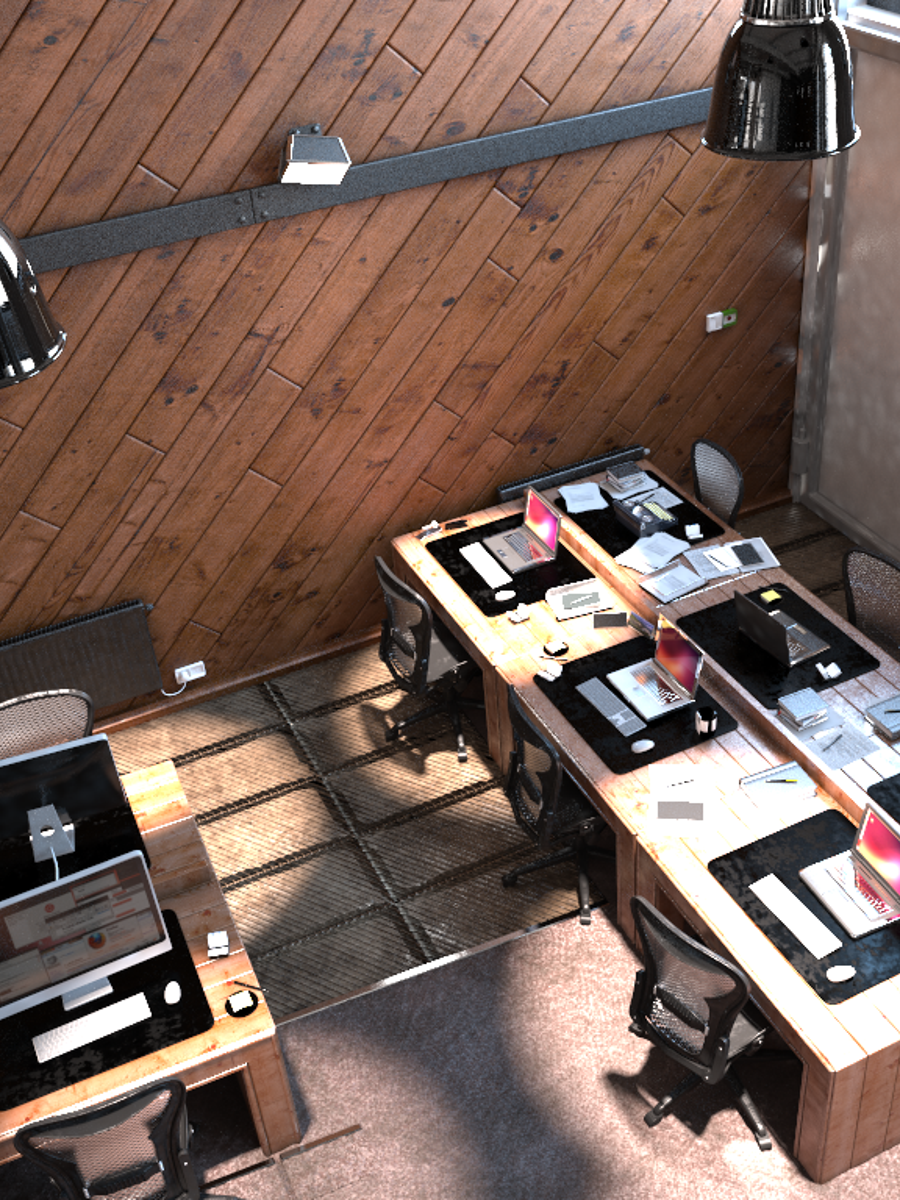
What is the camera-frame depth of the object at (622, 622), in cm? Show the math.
Opposite edges: (592, 616), (655, 628)
Real size across the view ~ 32.9 cm
Apparent size = sqrt((655 - 592)**2 + (628 - 616)**2) = 64 px
Focal length ~ 1390 px
Distance from the camera = focal length * real size / apparent size = 1390 * 32.9 / 64 = 714.5 cm
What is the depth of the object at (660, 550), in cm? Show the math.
Opposite edges: (623, 564), (687, 542)
Real size across the view ~ 38.2 cm
Apparent size = sqrt((687 - 623)**2 + (564 - 542)**2) = 68 px
Distance from the camera = focal length * real size / apparent size = 1390 * 38.2 / 68 = 780.9 cm
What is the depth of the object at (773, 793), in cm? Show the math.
Opposite edges: (753, 803), (802, 769)
Real size across the view ~ 26.5 cm
Apparent size = sqrt((802 - 753)**2 + (803 - 769)**2) = 60 px
Distance from the camera = focal length * real size / apparent size = 1390 * 26.5 / 60 = 613.9 cm
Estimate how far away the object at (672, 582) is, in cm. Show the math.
Opposite edges: (642, 588), (689, 559)
Real size across the view ~ 29.5 cm
Apparent size = sqrt((689 - 642)**2 + (588 - 559)**2) = 55 px
Distance from the camera = focal length * real size / apparent size = 1390 * 29.5 / 55 = 745.5 cm
